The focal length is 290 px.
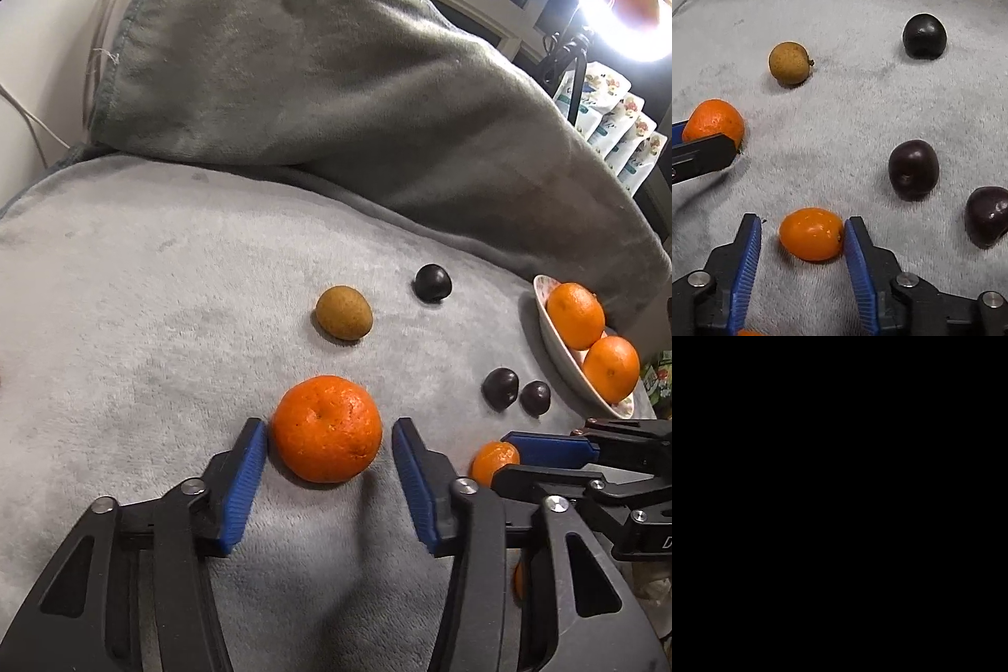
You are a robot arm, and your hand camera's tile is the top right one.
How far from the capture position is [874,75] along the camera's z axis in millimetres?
170

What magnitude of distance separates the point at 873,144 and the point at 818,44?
0.311ft

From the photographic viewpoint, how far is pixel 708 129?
152mm

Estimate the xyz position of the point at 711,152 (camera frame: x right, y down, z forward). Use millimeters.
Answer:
(-65, -7, 139)

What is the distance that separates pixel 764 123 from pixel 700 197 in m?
0.06

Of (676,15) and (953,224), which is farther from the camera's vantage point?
(676,15)

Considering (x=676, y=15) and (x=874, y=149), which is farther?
(x=676, y=15)

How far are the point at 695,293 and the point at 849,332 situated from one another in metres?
0.07

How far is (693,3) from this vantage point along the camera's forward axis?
0.30 meters

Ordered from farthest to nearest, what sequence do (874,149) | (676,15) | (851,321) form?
(676,15), (874,149), (851,321)

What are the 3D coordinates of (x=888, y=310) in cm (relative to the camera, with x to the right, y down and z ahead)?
(1.4, 3.9, 7.3)

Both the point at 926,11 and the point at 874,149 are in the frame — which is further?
the point at 926,11

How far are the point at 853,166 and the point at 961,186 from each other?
54 mm

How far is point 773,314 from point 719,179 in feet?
0.28

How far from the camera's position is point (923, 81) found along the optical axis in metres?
0.16

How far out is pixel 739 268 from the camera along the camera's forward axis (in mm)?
82

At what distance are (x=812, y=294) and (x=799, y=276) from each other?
11 mm

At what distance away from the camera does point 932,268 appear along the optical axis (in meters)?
0.12

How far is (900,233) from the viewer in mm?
126

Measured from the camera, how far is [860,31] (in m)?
0.19

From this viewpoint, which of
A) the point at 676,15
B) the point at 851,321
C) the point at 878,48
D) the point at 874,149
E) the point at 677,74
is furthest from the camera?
the point at 676,15

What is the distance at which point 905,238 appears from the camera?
4.89 inches

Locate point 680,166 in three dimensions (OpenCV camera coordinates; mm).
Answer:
(-75, 0, 124)
